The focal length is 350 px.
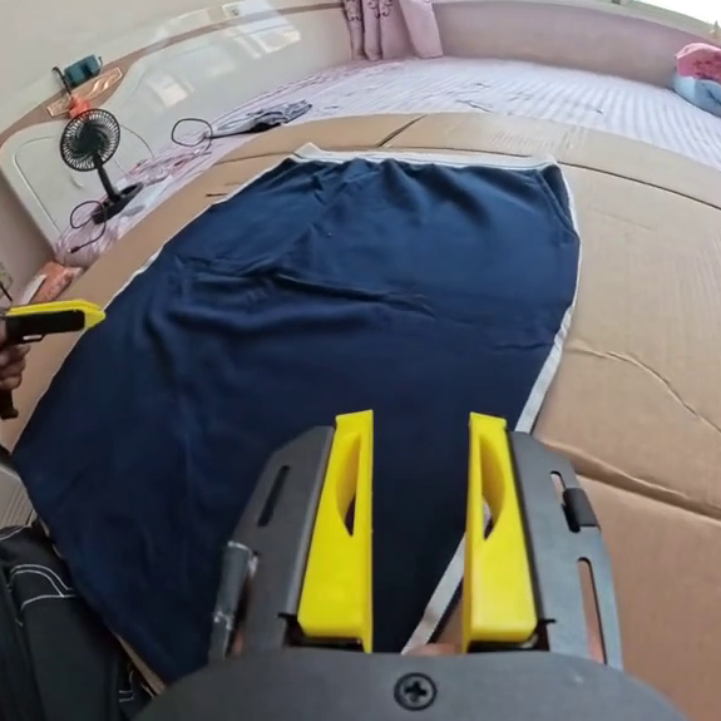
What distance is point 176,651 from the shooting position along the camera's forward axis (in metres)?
0.220

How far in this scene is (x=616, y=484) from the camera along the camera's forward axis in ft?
0.711

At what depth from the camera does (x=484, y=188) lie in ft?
1.695

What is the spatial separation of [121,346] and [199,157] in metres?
1.183

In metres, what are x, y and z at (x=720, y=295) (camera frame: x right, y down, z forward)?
(0.461, -0.112, 0.305)

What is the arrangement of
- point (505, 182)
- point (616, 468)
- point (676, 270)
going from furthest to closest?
point (505, 182), point (676, 270), point (616, 468)

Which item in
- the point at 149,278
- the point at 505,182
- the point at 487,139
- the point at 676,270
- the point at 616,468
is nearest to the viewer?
the point at 616,468

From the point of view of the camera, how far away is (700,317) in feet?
0.957

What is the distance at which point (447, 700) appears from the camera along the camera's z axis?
0.034 metres

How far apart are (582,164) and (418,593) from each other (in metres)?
0.795

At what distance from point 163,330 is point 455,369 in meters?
0.421

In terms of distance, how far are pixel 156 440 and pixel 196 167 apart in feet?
4.096

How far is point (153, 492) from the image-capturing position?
323mm

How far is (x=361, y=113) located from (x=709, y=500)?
1510mm

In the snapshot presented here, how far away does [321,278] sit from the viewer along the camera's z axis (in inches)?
17.73

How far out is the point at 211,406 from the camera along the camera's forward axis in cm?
36.8

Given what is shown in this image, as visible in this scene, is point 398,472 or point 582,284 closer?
point 398,472

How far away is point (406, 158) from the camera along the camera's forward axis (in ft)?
2.127

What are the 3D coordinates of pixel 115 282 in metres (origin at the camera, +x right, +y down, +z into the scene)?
(-0.545, -0.188, 0.692)

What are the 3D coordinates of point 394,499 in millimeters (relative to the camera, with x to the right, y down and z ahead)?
(24, 106, 255)

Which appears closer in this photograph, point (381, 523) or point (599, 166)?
point (381, 523)

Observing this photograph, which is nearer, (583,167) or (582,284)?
(582,284)

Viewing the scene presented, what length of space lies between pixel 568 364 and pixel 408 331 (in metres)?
0.163
